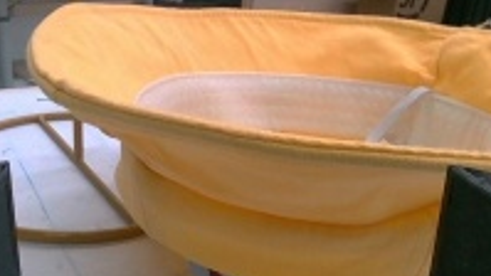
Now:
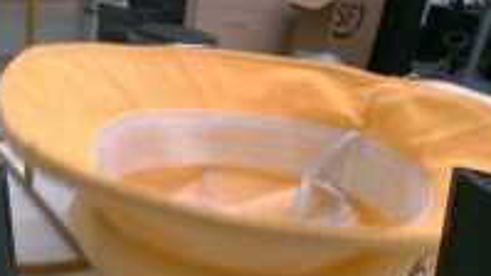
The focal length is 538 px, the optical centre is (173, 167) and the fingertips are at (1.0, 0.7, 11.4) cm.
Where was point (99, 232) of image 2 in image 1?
[142, 184]
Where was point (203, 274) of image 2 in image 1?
[257, 222]
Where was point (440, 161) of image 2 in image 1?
out of view
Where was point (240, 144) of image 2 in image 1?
[297, 106]
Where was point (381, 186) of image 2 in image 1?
[457, 141]
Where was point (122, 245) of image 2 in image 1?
[165, 194]
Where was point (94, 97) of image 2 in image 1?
[139, 56]
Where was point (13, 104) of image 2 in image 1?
[48, 53]
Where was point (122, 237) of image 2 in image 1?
[164, 185]
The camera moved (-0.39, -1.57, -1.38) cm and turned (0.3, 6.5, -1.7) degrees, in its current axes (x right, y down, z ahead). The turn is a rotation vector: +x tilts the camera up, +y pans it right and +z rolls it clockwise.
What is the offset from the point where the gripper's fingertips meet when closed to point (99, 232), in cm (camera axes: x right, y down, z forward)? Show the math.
Match in image 1: (142, 184)
Lens distortion: small
With the camera's turn undone = (142, 184) rotated by (-0.3, -6.5, 1.7) degrees = (80, 185)
Disparity in y = 185 − 232 = -47 px
Pixels from centre = 185 − 167 = 18 px
Depth = (focal length × move down − pixels from centre × move ahead) / disparity = (538 × (-1.57) − 18 × (-1.38)) / (-47) = (-844.66 − (-24.84)) / (-47) = -819.82 / (-47) = 17.4 cm
Right of the camera = (x − centre x) × depth / focal length = (99 − 173) × 17.4 / 538 = -2.4 cm
Down from the camera = (y − centre y) × depth / focal length = (232 − 167) × 17.4 / 538 = 2.1 cm
Offset = (right, down, depth) − fingertips = (-2.4, 2.1, 17.4) − (1.0, 0.7, 11.4) = (-3.4, 1.4, 6.0) cm
Would the fingertips close on that exact spot? no
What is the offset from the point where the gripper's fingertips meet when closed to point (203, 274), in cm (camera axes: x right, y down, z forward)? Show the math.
Match in image 1: (257, 222)
Lens distortion: small
With the camera's turn undone = (257, 222) rotated by (-0.3, -6.5, 1.7) degrees = (194, 226)
Disparity in y = 226 − 274 = -48 px
Pixels from centre = 226 − 167 = 59 px
Depth = (focal length × move down − pixels from centre × move ahead) / disparity = (538 × (-1.57) − 59 × (-1.38)) / (-48) = (-844.66 − (-81.42)) / (-48) = -763.24 / (-48) = 15.9 cm
Right of the camera = (x − centre x) × depth / focal length = (203 − 173) × 15.9 / 538 = 0.9 cm
Down from the camera = (y − centre y) × depth / focal length = (274 − 167) × 15.9 / 538 = 3.2 cm
Offset = (right, down, depth) − fingertips = (0.9, 3.2, 15.9) − (1.0, 0.7, 11.4) = (-0.1, 2.5, 4.5) cm
Would the fingertips close on that exact spot? no
